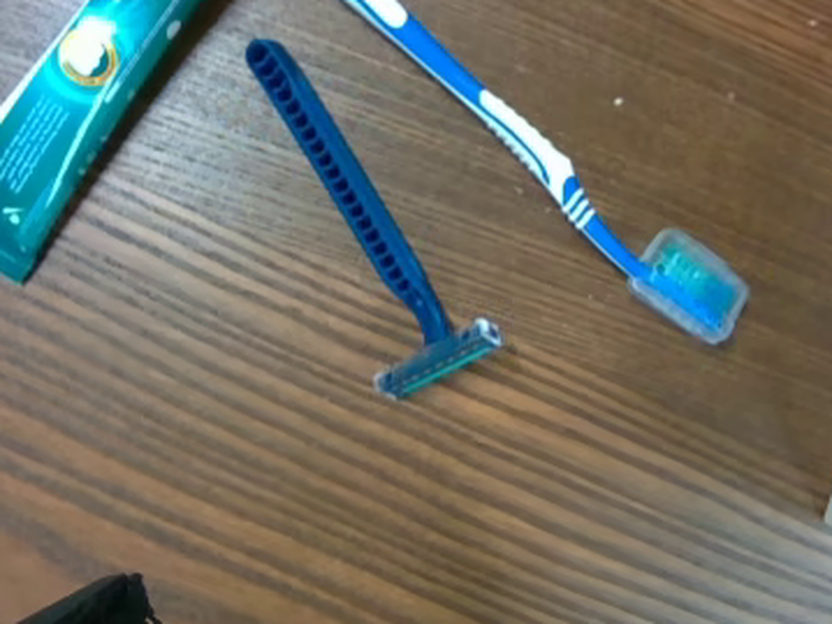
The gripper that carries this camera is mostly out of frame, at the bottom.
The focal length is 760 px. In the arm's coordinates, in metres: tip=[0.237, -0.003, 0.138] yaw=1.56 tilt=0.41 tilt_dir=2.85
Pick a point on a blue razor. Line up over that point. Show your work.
Blue razor: at (362, 221)
Where the gripper would land: (456, 420)
Offset right in the image ≈ -0.030 m
Offset up in the image ≈ 0.063 m
Image right, in the arm's axes = (cos(yaw), sin(yaw)) = (cos(1.56), sin(1.56)) = (0.011, 1.000)
Image up, in the arm's axes = (-sin(yaw), cos(yaw)) = (-1.000, 0.011)
Move = offset right × image right + offset up × image up = -0.030 × (0.011, 1.000) + 0.063 × (-1.000, 0.011) = (-0.063, -0.029) m
New position = tip + move = (0.237, -0.003) + (-0.063, -0.029) = (0.174, -0.032) m
Distance to move = √((-0.063)² + (-0.029)²) = 0.069 m
Lined up before the move (within 0.02 m)? 0.069 ≥ 0.02, so no
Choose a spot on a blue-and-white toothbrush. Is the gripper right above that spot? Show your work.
Blue-and-white toothbrush: at (515, 138)
Where the gripper would land: (456, 420)
Offset right in the image ≈ 0.016 m
Offset up in the image ≈ 0.089 m
Image right, in the arm's axes = (cos(yaw), sin(yaw)) = (cos(1.56), sin(1.56)) = (0.011, 1.000)
Image up, in the arm's axes = (-sin(yaw), cos(yaw)) = (-1.000, 0.011)
Move = offset right × image right + offset up × image up = 0.016 × (0.011, 1.000) + 0.089 × (-1.000, 0.011) = (-0.089, 0.017) m
New position = tip + move = (0.237, -0.003) + (-0.089, 0.017) = (0.148, 0.014) m
Distance to move = √((-0.089)² + 0.017²) = 0.091 m
Lined up (within 0.02 m)? 0.091 ≥ 0.02, so no
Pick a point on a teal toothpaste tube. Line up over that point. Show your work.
Teal toothpaste tube: at (86, 89)
Where the gripper would land: (456, 420)
Offset right in the image ≈ -0.106 m
Offset up in the image ≈ 0.097 m
Image right, in the arm's axes = (cos(yaw), sin(yaw)) = (cos(1.56), sin(1.56)) = (0.011, 1.000)
Image up, in the arm's axes = (-sin(yaw), cos(yaw)) = (-1.000, 0.011)
Move = offset right × image right + offset up × image up = -0.106 × (0.011, 1.000) + 0.097 × (-1.000, 0.011) = (-0.098, -0.105) m
New position = tip + move = (0.237, -0.003) + (-0.098, -0.105) = (0.139, -0.108) m
Distance to move = √((-0.098)² + (-0.105)²) = 0.144 m
Lined up before the move (within 0.02 m)? 0.144 ≥ 0.02, so no
